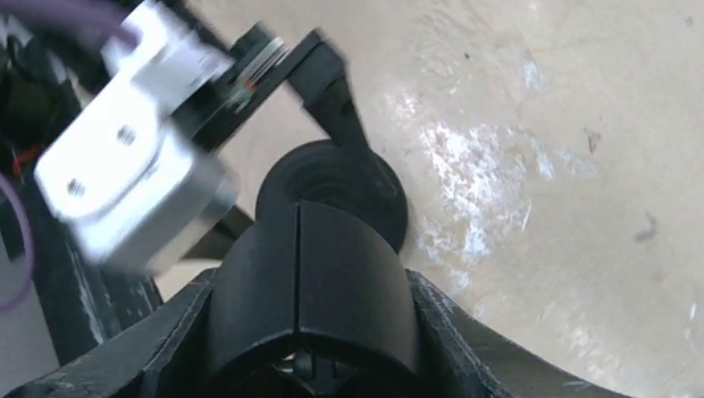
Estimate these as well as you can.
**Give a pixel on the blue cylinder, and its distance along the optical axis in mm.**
I can't see the blue cylinder here.

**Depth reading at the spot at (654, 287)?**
~373 mm

